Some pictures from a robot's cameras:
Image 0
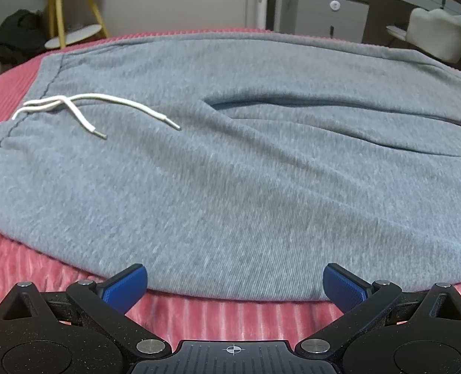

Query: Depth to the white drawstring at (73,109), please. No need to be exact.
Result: ~12 inches
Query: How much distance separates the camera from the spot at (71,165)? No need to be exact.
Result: ~10 inches
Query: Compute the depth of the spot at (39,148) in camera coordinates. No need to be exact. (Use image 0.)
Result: ~10 inches
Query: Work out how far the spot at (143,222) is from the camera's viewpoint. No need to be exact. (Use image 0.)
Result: ~9 inches
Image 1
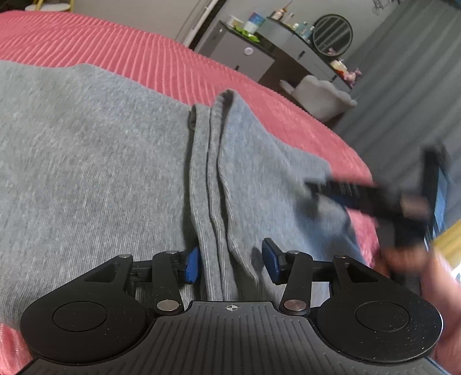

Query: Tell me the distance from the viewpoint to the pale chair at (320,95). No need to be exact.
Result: ~54 inches
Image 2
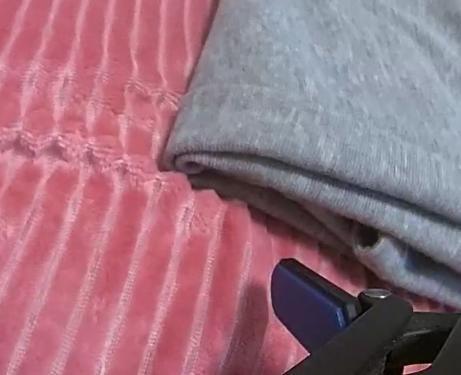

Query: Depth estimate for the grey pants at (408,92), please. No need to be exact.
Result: ~10 inches
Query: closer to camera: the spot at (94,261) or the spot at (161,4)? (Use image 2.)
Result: The spot at (94,261)
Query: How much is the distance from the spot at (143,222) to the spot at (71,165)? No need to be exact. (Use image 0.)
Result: ~4 inches
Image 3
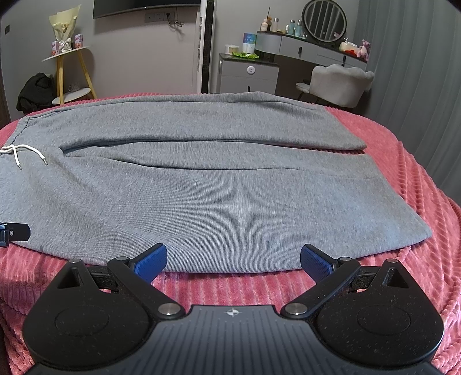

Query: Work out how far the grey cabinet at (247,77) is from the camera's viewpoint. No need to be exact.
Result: ~56 inches
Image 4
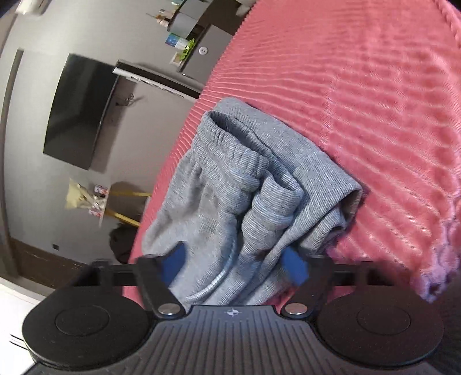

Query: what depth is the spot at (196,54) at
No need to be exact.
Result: ~49 inches
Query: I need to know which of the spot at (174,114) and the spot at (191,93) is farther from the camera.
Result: The spot at (174,114)
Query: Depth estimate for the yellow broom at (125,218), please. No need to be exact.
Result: ~73 inches
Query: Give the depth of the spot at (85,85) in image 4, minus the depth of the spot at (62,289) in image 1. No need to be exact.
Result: 53 inches
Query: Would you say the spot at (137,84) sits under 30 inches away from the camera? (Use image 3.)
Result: No
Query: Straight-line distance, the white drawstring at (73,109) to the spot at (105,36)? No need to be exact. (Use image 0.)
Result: ~70 inches
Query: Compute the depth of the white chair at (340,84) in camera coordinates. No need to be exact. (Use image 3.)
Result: ~48 inches
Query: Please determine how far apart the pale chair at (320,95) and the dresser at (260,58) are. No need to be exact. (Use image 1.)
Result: ~20 inches
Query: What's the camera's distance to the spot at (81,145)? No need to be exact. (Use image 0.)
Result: ~11 inches
